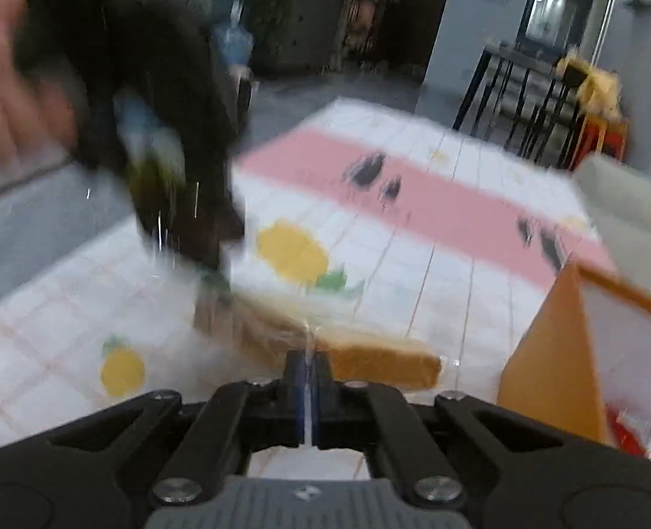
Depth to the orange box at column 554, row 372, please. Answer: About 22.5 cm.
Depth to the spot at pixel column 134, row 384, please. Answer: About 24.3 cm.
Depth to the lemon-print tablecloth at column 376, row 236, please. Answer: About 47.9 cm.
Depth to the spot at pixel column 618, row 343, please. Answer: About 28.8 cm.
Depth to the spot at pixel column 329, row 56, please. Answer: About 394.4 cm.
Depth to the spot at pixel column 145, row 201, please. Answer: About 22.5 cm.
